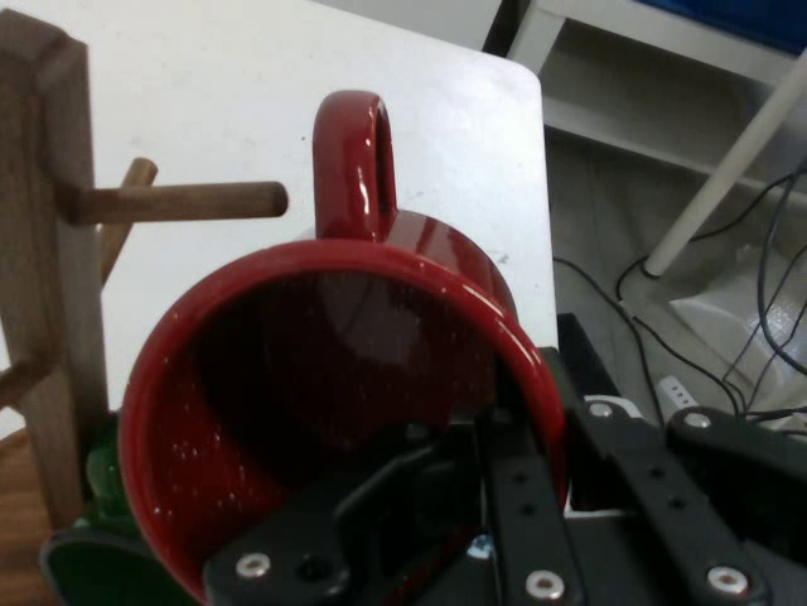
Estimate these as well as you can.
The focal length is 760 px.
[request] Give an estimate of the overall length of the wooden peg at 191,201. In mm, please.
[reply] Approximately 55 mm.
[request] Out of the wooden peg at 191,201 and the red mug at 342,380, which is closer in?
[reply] The wooden peg.
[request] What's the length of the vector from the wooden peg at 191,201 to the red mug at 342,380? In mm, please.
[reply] Approximately 68 mm.
